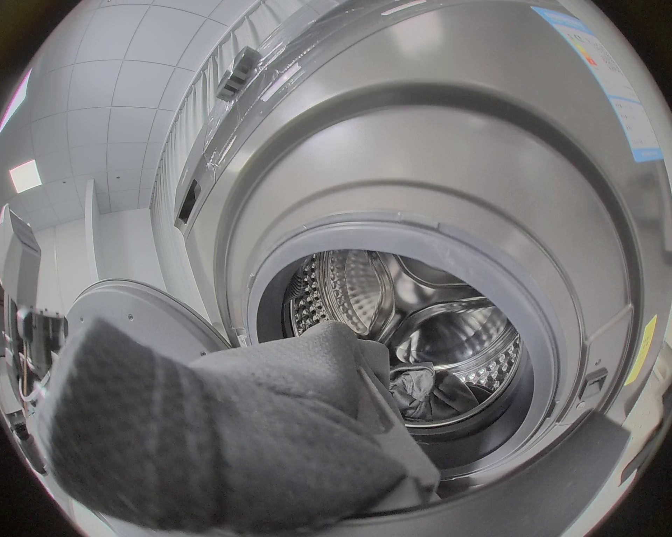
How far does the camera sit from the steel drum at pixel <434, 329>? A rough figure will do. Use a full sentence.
The estimated depth of the steel drum at pixel <434, 329> from the camera is 40 centimetres.
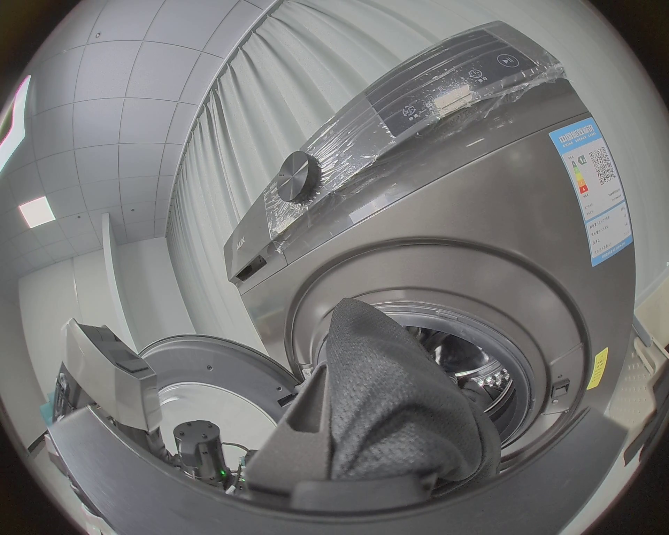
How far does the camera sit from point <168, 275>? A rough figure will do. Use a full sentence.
The estimated depth of point <168, 275> from the camera is 294 centimetres.
